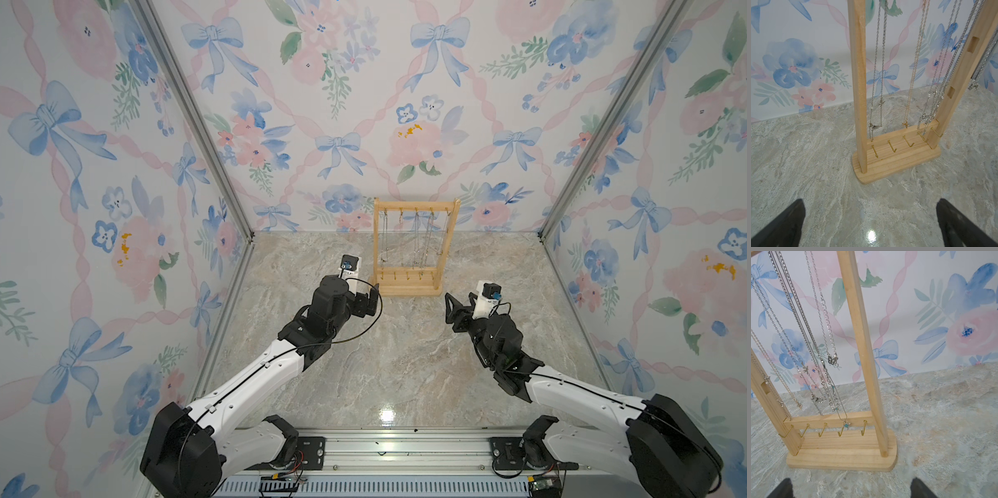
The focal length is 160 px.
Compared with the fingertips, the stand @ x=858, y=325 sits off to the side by 0.3 centimetres right.
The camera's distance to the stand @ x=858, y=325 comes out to 19.6 centimetres.
